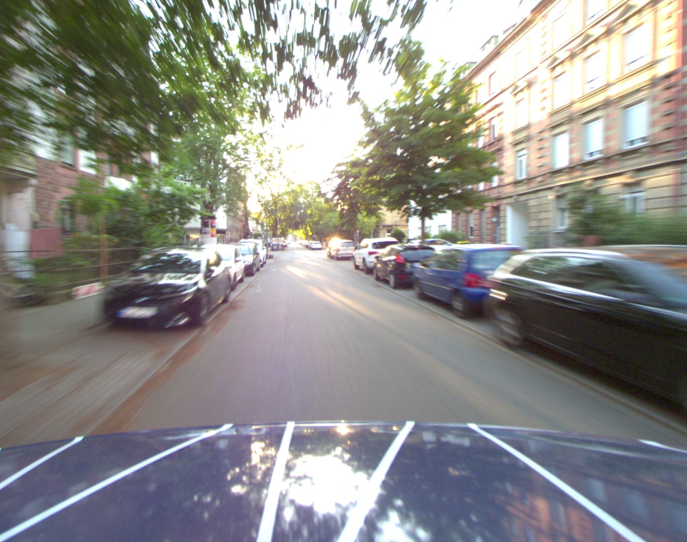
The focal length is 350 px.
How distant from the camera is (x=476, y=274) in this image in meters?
7.23

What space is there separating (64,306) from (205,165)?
22.0 m

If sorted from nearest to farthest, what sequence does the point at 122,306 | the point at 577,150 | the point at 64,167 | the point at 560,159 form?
the point at 122,306
the point at 64,167
the point at 577,150
the point at 560,159

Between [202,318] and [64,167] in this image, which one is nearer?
[202,318]

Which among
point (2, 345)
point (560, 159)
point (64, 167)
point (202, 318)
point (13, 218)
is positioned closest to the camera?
point (2, 345)

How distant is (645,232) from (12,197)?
21768 mm

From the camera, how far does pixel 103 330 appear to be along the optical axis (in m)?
5.17

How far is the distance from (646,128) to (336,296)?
53.4 ft

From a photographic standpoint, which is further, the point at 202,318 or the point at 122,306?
the point at 202,318

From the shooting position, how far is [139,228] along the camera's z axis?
12.1 meters

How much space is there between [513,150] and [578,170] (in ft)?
21.4

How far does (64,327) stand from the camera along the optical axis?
600 cm

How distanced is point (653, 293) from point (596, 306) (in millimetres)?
676

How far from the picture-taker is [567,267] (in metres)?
4.69

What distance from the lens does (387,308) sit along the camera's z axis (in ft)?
30.6

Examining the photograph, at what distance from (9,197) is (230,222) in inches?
1953

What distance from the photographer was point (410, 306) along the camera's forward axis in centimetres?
977

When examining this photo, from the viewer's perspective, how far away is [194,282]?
638 cm

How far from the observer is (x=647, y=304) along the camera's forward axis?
447 centimetres

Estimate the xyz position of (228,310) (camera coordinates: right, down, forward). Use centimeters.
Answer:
(-297, 100, 866)

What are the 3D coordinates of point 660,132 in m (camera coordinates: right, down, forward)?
(12.92, -5.87, 16.49)

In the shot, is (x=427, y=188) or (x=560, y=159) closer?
(x=427, y=188)

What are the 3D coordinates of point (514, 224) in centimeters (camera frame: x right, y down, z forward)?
(1203, -346, 2762)
